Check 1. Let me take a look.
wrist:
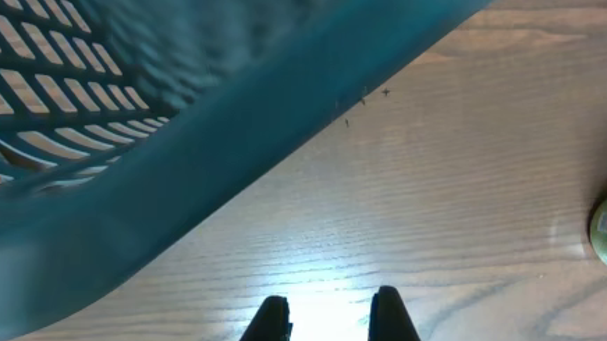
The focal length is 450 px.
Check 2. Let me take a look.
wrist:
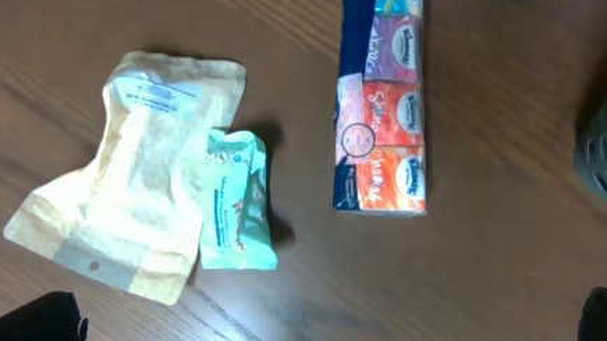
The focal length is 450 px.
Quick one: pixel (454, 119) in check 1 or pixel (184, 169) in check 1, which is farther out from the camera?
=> Pixel (454, 119) in check 1 is deeper.
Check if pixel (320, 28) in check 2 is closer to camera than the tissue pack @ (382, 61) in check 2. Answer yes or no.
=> no
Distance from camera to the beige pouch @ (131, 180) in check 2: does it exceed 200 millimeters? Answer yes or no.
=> yes
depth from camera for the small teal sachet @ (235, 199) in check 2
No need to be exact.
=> Roughly 382 millimeters.
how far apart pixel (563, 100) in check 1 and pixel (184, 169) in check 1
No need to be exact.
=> Estimated: 367 millimeters.
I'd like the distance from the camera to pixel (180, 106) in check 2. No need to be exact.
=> Roughly 395 millimeters.
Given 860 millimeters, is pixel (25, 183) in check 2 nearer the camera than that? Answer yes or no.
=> yes
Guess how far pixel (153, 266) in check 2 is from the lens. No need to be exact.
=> Looks like 408 millimeters.
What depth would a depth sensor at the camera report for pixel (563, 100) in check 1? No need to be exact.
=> 358 millimeters.
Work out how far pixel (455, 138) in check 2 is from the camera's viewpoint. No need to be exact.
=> Estimated at 422 millimeters.
